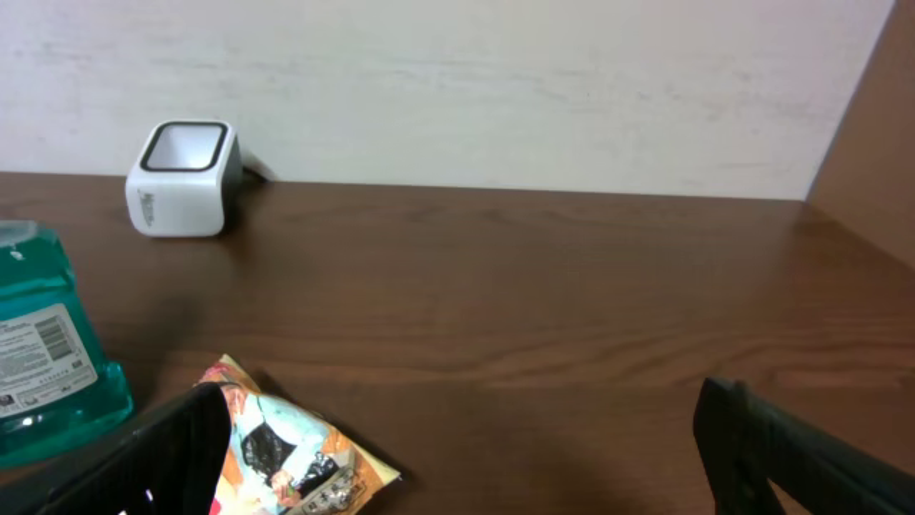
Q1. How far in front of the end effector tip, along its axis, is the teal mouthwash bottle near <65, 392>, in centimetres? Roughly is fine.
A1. 12 cm.

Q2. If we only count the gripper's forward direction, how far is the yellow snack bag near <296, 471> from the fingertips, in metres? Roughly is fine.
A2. Approx. 0.08 m.

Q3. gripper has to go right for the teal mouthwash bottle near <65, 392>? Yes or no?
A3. no

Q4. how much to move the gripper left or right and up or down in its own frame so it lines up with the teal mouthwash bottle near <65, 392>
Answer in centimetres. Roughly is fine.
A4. 21 cm left; 10 cm down.

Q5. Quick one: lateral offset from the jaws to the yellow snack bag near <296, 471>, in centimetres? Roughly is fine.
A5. 7 cm left.

